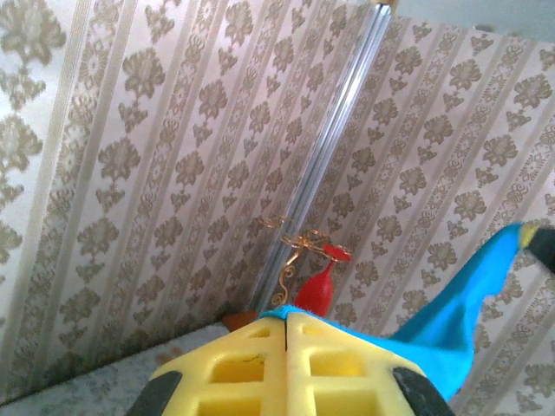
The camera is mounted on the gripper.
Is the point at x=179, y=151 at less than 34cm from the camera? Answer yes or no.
no
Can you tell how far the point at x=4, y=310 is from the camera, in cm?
~48.1cm
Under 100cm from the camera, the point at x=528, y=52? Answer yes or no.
yes
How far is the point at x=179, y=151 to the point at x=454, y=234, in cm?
~64.0cm
